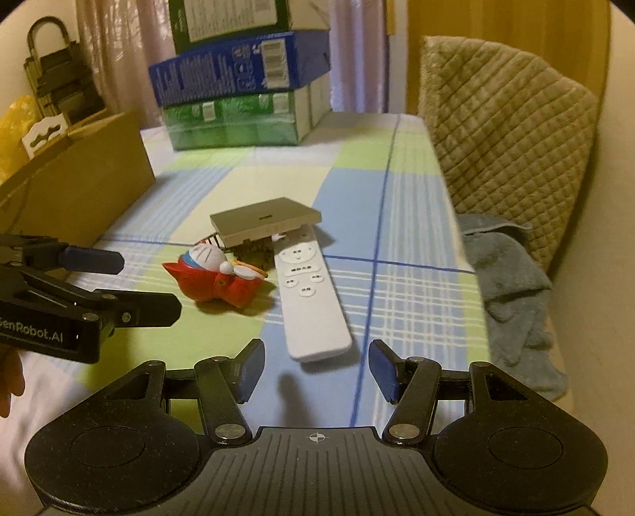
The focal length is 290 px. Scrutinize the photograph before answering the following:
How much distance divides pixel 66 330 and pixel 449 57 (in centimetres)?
61.8

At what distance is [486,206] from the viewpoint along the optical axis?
56.3cm

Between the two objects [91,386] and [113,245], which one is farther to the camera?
[113,245]

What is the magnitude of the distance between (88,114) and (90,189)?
6.082ft

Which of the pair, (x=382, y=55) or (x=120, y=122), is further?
(x=382, y=55)

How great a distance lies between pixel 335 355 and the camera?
7.02 inches

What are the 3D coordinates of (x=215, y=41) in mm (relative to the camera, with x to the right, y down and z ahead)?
(-154, -356, 330)

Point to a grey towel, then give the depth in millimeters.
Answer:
(512, 294), 482 millimeters

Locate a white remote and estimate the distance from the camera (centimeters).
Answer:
(312, 296), 20.9 centimeters

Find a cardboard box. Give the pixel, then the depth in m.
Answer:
[79, 179], 0.268 m

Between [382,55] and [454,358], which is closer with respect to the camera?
[454,358]

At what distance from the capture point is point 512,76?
0.38 meters

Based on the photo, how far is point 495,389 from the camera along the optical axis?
0.238ft

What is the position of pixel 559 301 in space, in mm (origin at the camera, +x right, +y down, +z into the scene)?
(674, 75, 616)

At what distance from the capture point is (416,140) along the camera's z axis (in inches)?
17.51

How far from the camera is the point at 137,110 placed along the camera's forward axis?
140.4 cm

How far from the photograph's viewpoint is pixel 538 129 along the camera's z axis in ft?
1.39

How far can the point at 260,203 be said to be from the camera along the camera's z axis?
0.31 metres

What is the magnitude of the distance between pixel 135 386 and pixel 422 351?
174 mm

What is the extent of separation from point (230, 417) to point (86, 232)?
0.38 m

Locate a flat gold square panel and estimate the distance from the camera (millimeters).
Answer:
(265, 220), 249 millimeters
